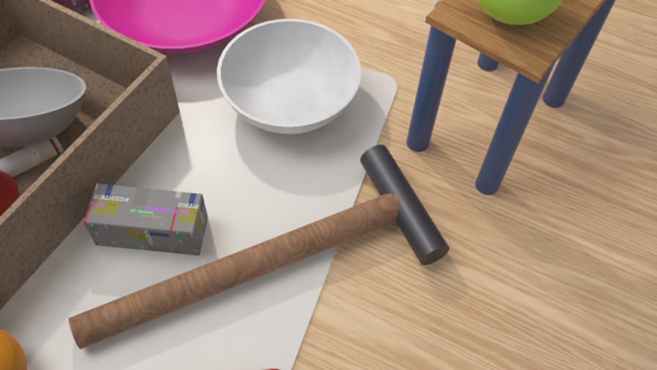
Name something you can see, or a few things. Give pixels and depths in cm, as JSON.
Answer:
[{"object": "hammer", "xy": [276, 254], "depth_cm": 53.1}, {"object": "bowl", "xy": [289, 75], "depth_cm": 65.8}, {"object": "box", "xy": [147, 219], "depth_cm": 52.7}, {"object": "battery", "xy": [30, 156], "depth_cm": 58.0}]

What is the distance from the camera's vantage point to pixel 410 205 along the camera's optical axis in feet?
1.82

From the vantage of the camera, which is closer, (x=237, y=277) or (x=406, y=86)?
(x=237, y=277)

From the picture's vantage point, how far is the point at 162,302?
1.664 feet

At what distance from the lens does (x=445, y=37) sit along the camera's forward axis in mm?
498

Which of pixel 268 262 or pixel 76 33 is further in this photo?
pixel 76 33

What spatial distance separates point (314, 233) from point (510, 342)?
0.575ft

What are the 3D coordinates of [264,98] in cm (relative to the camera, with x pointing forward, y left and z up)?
(64.2, 6.1, 8.2)

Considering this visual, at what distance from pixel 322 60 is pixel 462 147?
0.16 m

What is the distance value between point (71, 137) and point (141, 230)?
0.15m

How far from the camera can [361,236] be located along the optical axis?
57.1 cm

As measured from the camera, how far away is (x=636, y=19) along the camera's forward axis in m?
0.72

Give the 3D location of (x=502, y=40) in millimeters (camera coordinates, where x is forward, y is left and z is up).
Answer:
(473, -123, 102)

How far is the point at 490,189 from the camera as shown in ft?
1.93

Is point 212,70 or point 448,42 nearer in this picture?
point 448,42

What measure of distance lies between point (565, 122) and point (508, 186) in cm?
9.9

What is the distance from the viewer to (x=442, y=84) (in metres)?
0.55

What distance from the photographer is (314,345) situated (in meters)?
0.52
